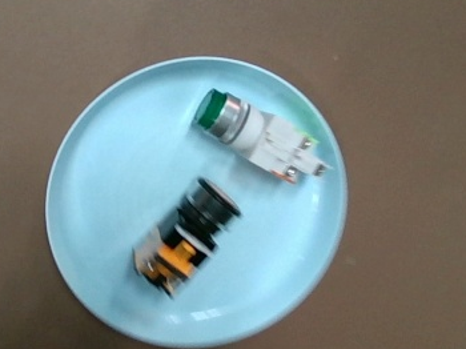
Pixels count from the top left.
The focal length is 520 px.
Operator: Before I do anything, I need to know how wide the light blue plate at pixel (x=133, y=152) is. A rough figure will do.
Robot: 7 inches
